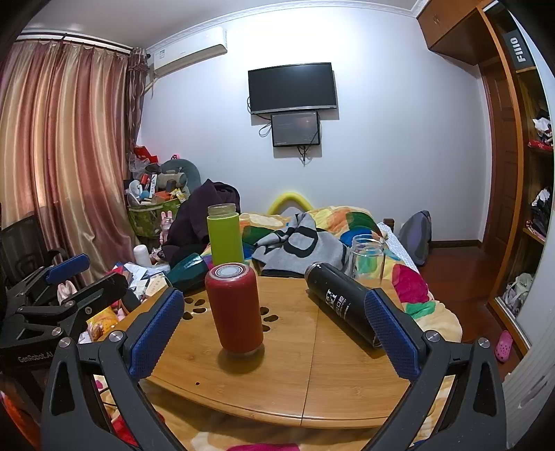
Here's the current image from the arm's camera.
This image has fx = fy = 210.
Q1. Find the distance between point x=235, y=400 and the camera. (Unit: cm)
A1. 19.0 cm

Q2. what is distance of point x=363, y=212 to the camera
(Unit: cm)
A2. 103.1 cm

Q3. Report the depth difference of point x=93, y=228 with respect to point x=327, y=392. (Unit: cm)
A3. 120.7 cm

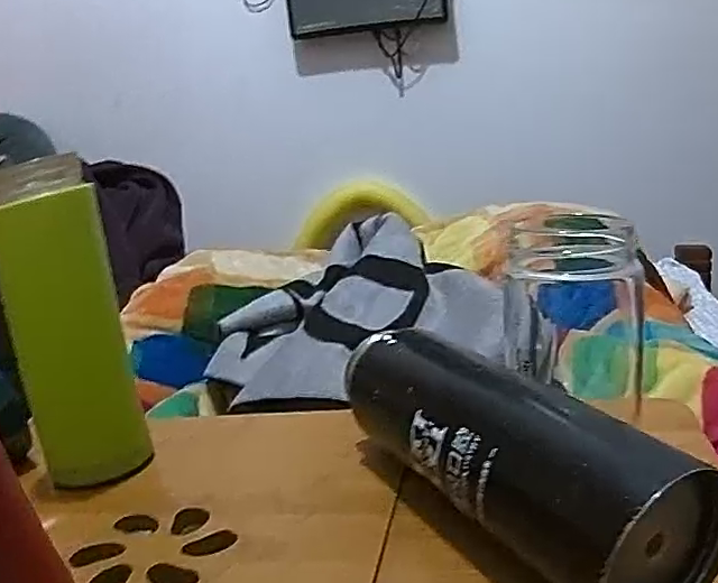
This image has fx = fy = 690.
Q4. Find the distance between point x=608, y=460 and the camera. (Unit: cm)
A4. 20.3 cm

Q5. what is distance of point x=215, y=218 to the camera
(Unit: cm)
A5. 198.4 cm

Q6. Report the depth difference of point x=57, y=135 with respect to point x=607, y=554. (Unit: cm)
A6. 178.3 cm

